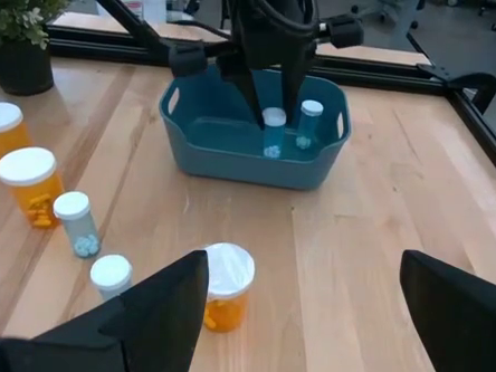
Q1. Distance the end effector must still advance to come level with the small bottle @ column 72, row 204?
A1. 17.4 centimeters

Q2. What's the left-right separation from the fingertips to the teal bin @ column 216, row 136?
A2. left 8.0 centimeters

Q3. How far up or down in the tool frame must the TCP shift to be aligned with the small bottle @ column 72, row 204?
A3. down 4.9 centimeters

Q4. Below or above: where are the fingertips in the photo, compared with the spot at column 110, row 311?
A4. above

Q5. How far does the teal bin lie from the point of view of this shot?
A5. 47.4 centimeters

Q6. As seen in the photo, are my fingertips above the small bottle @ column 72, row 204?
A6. no

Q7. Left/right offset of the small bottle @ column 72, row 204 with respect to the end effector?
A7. left 17.0 centimeters

